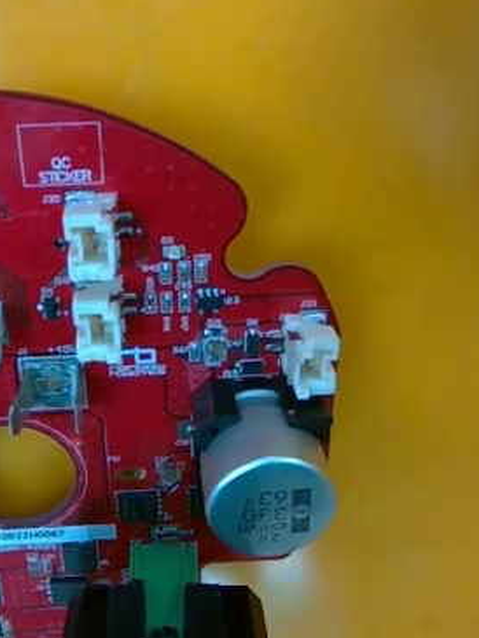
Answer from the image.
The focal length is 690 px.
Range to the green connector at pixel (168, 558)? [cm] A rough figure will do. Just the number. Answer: 10
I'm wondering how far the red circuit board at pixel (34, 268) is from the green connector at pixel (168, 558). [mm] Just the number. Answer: 49
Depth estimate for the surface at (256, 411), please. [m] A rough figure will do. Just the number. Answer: 0.10
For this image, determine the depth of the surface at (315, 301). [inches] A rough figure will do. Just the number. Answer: 4
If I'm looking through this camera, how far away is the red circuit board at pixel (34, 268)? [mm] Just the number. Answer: 87
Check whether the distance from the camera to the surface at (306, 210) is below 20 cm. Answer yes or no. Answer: yes
